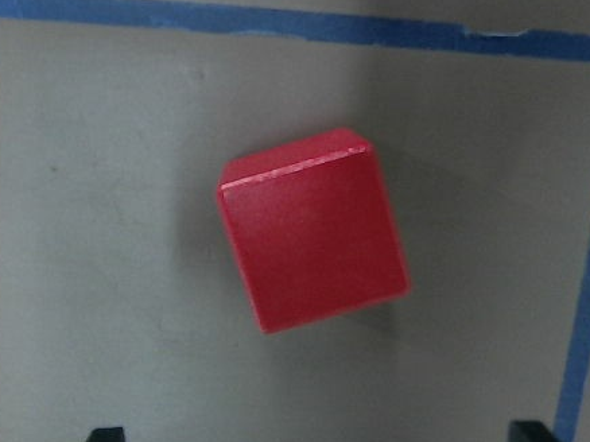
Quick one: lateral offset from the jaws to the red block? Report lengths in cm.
left by 0.1
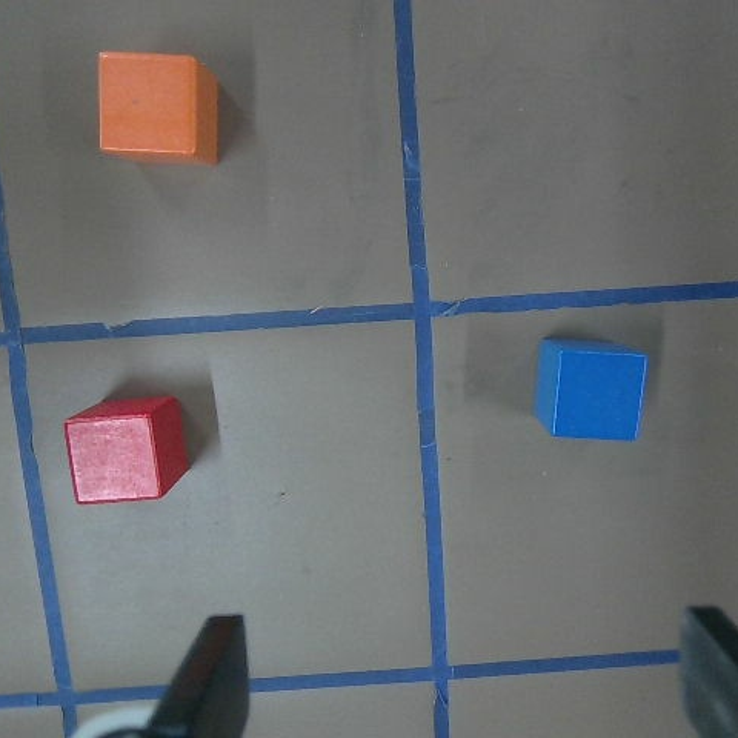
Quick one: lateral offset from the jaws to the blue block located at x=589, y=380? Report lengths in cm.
right by 8.7
